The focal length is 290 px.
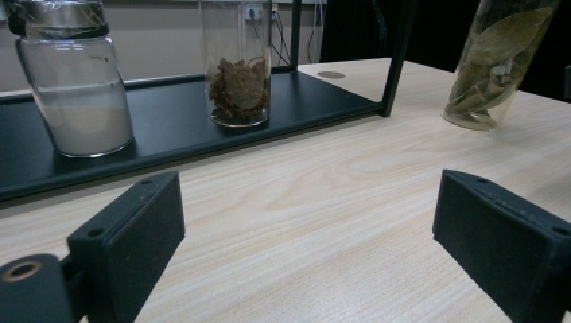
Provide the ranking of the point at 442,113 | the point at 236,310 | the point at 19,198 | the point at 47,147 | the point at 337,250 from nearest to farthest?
1. the point at 236,310
2. the point at 337,250
3. the point at 19,198
4. the point at 47,147
5. the point at 442,113

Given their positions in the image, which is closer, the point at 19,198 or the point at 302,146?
the point at 19,198

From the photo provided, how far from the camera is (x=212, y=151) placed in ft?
0.821

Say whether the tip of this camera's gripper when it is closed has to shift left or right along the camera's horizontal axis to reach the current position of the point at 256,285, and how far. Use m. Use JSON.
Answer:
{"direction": "left", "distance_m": 0.024}

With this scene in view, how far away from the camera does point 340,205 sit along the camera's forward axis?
20.6cm

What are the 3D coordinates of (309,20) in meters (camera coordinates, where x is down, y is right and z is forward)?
(-0.818, 0.138, 1.691)

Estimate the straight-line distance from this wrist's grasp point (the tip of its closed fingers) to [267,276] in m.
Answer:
0.068

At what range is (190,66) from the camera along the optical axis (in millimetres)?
1555

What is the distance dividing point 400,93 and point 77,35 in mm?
399

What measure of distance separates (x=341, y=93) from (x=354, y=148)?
14.3 centimetres

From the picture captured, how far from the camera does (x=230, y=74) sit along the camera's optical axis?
0.859 ft

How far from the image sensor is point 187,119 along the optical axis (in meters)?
0.298

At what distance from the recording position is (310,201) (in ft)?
0.682

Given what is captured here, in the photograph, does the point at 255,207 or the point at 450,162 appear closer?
the point at 255,207

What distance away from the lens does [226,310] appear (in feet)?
0.445

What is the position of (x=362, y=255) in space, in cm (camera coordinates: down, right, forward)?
(5.4, 4.5, 16.8)

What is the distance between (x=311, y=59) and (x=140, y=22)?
953 millimetres

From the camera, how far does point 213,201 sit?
202 millimetres

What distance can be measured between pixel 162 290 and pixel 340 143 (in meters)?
0.201

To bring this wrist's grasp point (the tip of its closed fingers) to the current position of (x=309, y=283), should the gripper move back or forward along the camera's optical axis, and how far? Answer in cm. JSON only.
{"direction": "forward", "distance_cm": 3.7}

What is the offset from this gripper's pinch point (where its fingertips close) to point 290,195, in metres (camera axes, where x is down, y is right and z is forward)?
(0.017, -0.006, 0.098)

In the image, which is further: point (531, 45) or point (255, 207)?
point (531, 45)

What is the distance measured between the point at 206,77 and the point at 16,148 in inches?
6.40

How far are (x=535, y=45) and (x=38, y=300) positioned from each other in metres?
0.406

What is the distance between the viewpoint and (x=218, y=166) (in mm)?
241

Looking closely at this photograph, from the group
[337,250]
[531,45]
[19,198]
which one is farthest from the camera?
[531,45]

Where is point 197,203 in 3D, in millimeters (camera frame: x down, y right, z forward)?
(29, -60, 199)
